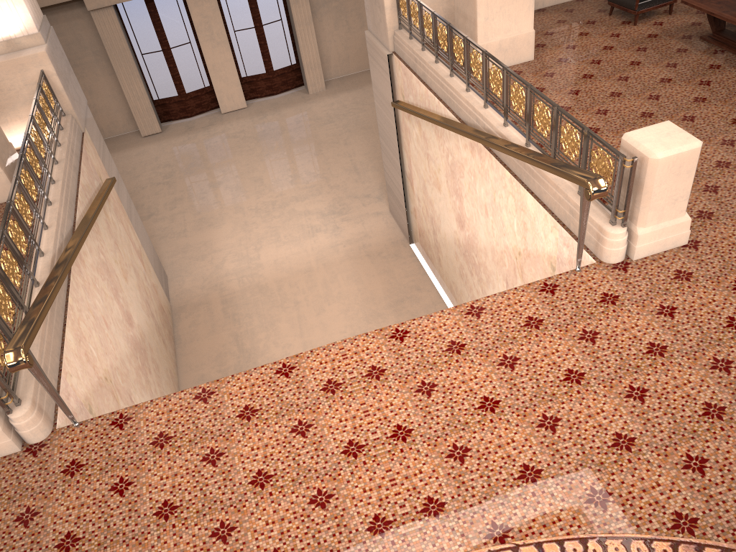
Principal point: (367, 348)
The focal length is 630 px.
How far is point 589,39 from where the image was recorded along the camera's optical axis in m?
7.53

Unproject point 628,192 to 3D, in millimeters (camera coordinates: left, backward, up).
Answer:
(-1771, -4304, 1058)

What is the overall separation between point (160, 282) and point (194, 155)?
16.3 ft

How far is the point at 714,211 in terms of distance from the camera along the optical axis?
16.0 ft

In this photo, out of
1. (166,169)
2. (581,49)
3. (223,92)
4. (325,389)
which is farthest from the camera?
(223,92)

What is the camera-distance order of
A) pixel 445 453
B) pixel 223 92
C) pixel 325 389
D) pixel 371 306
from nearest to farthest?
pixel 445 453 → pixel 325 389 → pixel 371 306 → pixel 223 92

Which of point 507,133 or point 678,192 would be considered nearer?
point 678,192

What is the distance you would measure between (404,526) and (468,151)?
174 inches

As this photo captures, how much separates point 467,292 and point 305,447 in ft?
15.7

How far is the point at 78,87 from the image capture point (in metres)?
8.20

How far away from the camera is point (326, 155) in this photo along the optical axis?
1272 centimetres

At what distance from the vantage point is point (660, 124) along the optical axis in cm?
434

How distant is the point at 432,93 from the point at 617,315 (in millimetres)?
4000

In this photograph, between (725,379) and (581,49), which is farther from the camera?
(581,49)

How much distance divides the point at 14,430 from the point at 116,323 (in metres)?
2.50

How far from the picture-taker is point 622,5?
7634 millimetres

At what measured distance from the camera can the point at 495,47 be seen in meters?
7.13

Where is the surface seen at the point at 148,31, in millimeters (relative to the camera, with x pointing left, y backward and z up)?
(4703, -13562, 6798)

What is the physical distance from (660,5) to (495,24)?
2.21 metres

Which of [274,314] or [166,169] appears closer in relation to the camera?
[274,314]

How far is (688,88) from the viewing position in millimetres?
6331

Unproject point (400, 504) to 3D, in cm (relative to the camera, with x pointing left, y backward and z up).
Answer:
(-18, -347, -86)

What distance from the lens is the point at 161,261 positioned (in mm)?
10884
